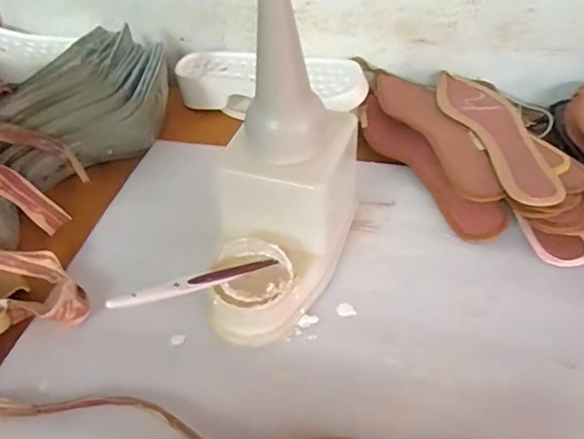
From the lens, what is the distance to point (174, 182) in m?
0.56

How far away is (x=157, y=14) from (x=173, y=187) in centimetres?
29.4

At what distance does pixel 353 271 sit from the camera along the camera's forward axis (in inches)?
18.34

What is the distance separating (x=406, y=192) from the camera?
0.54 metres

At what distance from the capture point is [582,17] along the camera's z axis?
0.58m

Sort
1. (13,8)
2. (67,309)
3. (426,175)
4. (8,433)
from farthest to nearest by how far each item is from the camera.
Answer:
(13,8) > (426,175) > (67,309) > (8,433)

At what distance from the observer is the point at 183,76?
66.3 centimetres

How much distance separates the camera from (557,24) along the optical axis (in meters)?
0.59

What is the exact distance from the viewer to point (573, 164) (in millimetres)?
504

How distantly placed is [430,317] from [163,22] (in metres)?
0.54

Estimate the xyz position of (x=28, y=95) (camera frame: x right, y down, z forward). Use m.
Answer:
(-0.308, -0.145, 0.593)

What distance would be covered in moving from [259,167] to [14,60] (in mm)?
465

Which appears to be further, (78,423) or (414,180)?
(414,180)

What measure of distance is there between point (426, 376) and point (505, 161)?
240mm

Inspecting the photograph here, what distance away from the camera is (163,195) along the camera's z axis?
54.8 centimetres

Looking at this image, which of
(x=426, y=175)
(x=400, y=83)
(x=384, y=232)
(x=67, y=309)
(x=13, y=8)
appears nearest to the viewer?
(x=67, y=309)

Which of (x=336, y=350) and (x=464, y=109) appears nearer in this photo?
(x=336, y=350)

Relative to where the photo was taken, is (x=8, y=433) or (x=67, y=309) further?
(x=67, y=309)

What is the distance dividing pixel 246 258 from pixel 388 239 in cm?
14.4

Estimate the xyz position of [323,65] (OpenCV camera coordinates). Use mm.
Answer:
(41, -203, 671)

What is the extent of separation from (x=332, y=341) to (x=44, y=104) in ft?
1.40

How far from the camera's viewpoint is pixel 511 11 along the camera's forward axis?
23.31 inches

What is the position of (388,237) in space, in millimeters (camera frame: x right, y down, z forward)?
(94, 17, 494)
